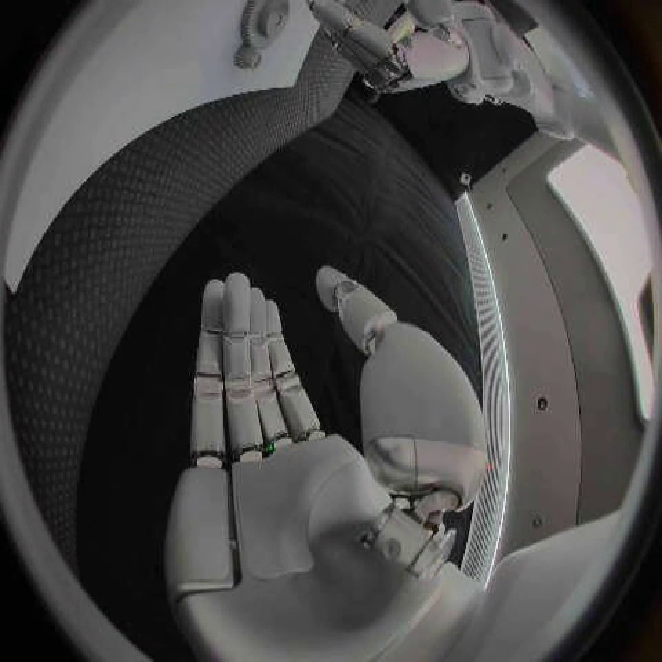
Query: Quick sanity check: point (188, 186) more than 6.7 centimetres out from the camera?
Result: Yes.
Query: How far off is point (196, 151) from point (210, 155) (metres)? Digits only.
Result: 0.027
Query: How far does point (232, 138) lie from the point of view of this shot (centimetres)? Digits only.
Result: 17.0
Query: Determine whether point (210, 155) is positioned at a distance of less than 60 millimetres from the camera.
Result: No.
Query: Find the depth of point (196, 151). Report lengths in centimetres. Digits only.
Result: 13.0
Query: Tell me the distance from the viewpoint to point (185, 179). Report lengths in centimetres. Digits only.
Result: 14.0
